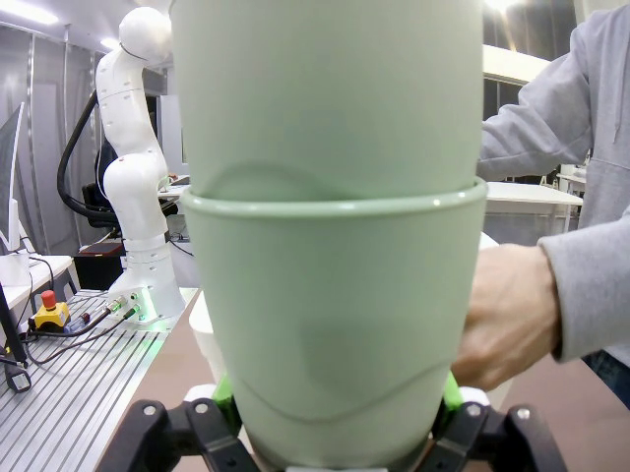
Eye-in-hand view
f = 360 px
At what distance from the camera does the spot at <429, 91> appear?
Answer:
The spot at <429, 91> sits about 54 millimetres away.
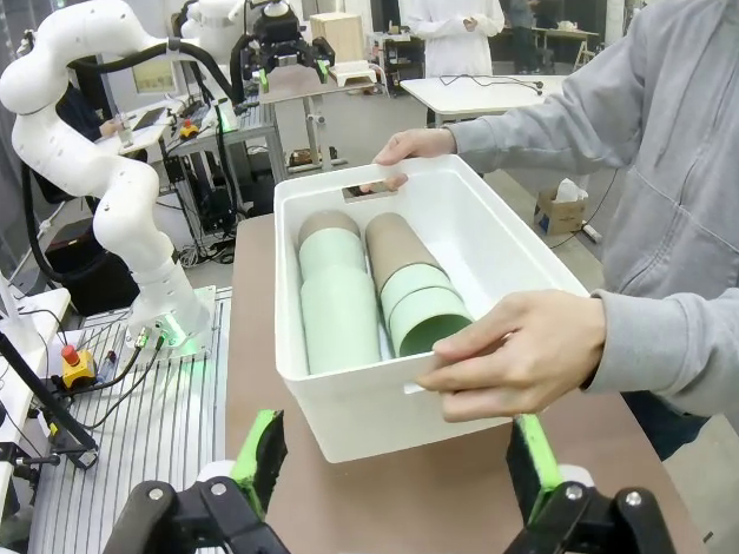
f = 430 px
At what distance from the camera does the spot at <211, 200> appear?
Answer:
The spot at <211, 200> sits about 2562 millimetres away.
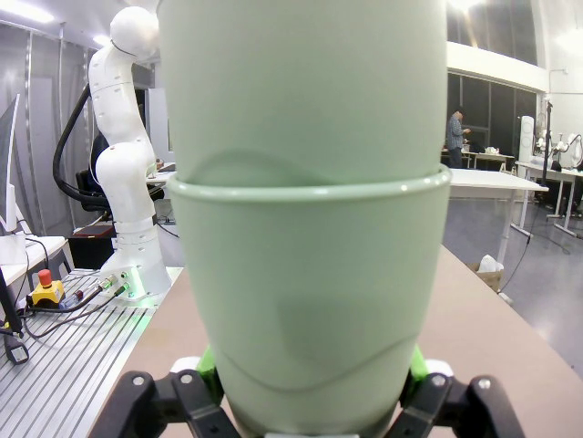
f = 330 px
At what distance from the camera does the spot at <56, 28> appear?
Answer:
The spot at <56, 28> sits about 2658 millimetres away.
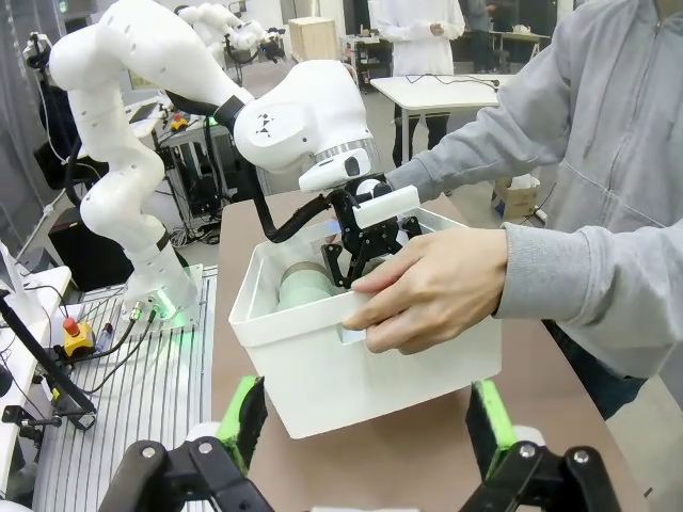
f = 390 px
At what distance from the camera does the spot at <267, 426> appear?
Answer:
The spot at <267, 426> sits about 547 millimetres away.
